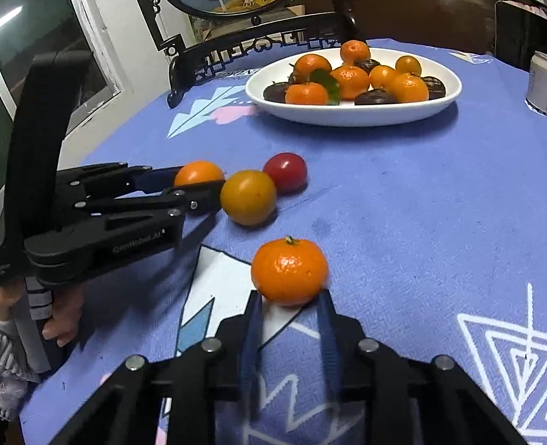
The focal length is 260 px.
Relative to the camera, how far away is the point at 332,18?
1.191 ft

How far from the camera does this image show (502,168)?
14.6cm

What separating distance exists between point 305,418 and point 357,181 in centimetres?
15.4

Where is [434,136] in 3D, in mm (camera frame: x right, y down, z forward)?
(145, -80, 190)

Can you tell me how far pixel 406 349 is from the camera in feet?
0.320

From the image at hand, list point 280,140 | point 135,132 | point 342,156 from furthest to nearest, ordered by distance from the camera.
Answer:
1. point 135,132
2. point 280,140
3. point 342,156

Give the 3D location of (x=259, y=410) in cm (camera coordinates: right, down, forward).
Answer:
(-0.8, 8.7, 9.6)

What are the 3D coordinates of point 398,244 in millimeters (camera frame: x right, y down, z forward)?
(72, 12, 135)

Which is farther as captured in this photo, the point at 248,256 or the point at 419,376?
the point at 248,256

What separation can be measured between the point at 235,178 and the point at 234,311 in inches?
3.16

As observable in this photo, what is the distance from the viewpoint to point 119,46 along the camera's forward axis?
900 millimetres

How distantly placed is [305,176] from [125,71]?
1.383 m

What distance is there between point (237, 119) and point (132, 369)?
28.9 cm

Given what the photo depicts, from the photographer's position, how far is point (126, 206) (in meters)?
0.122

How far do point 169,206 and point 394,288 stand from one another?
130 millimetres

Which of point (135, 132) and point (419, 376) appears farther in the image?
point (135, 132)

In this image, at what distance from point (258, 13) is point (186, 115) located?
0.248 metres

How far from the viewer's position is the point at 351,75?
0.747ft

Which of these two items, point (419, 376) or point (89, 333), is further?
point (89, 333)

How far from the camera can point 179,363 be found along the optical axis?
6.7cm

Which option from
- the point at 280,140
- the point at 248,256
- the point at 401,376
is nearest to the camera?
the point at 401,376

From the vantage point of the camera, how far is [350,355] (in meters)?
0.073

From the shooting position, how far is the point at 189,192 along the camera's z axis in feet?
0.530
